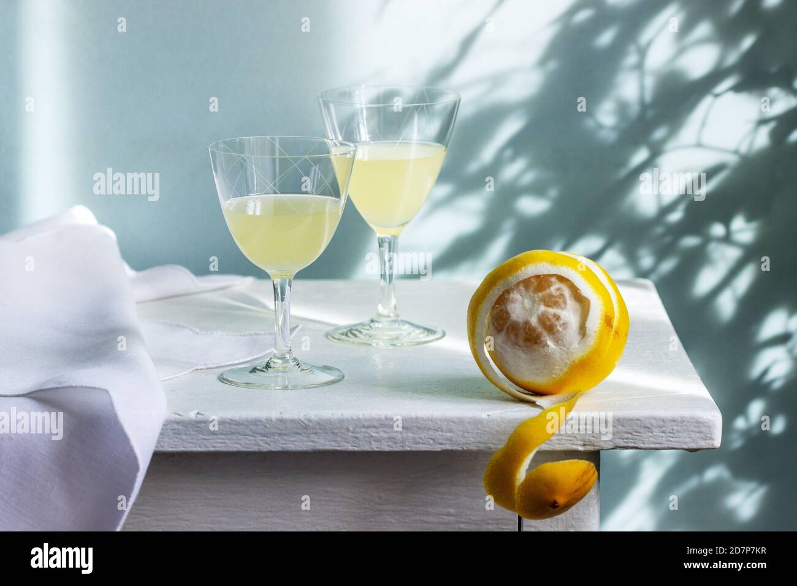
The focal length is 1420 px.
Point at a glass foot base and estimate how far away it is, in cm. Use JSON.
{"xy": [282, 376], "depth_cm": 68.3}
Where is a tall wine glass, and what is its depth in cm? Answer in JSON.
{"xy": [390, 181], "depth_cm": 75.3}
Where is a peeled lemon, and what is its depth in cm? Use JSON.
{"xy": [547, 323], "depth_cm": 62.8}
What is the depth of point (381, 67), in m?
0.935
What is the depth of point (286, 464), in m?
0.652
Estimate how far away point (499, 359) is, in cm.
64.5
